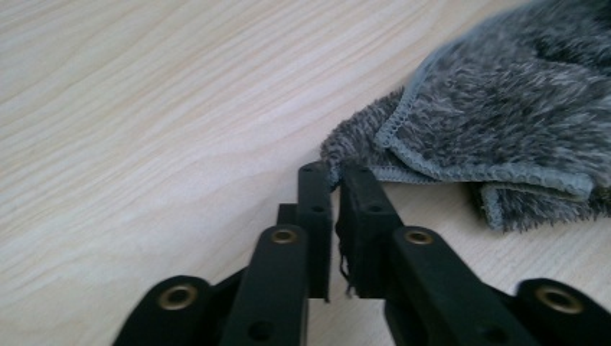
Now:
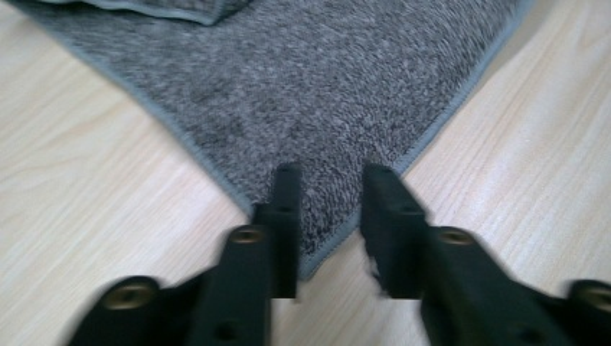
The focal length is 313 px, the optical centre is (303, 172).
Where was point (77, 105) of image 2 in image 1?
[170, 179]
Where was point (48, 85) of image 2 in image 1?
[140, 141]
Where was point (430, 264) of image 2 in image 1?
on the gripper
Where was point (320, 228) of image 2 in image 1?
out of view
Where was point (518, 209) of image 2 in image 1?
out of view
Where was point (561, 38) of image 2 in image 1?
out of view
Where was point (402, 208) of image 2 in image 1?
on the gripper
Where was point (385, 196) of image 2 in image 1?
on the gripper
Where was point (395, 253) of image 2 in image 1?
on the gripper
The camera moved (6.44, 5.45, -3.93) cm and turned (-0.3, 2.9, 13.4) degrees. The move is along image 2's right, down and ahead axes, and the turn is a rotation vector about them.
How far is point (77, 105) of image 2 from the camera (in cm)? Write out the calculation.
Same point in image 1: (170, 179)
Lens distortion: small
Without the rotation = (170, 179) rotated by (0.3, -2.9, -13.4) degrees = (156, 211)
Shift in y = 211 − 105 = 106 px
Pixels from centre = 211 − 172 = 39 px
Depth = (focal length × move down − pixels from centre × move ahead) ÷ shift = (313 × 5.45 − 39 × (-3.93)) ÷ 106 = (1705.85 − (-153.27)) ÷ 106 = 1859.12 ÷ 106 = 17.5 cm
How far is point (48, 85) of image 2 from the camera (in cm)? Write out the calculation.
Same point in image 1: (140, 141)
Lens distortion: small
Without the rotation = (140, 141) rotated by (0.3, -2.9, -13.4) degrees = (116, 180)
Shift in y = 180 − 85 = 95 px
Pixels from centre = 180 − 172 = 8 px
Depth = (focal length × move down − pixels from centre × move ahead) ÷ shift = (313 × 5.45 − 8 × (-3.93)) ÷ 95 = (1705.85 − (-31.44)) ÷ 95 = 1737.29 ÷ 95 = 18.3 cm
